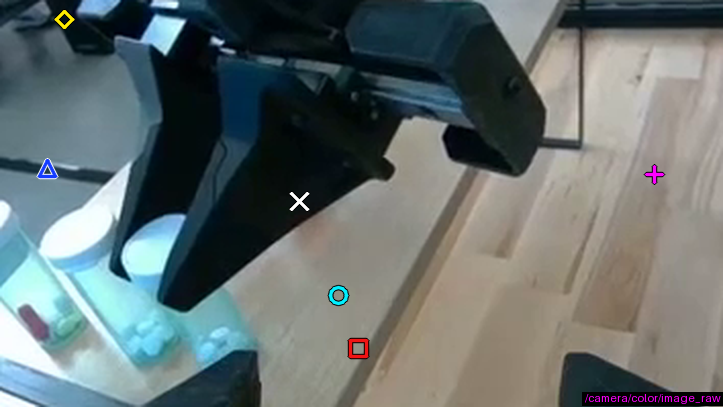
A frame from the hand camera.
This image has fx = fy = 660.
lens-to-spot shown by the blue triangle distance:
100.3 in
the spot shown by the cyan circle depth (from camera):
10.2 in
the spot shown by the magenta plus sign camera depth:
19.3 in
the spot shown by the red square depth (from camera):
9.3 in
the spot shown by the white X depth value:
8.0 in
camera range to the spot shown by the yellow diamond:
130.9 in
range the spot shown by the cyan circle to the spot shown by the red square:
1.2 in
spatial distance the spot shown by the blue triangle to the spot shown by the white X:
103.5 in
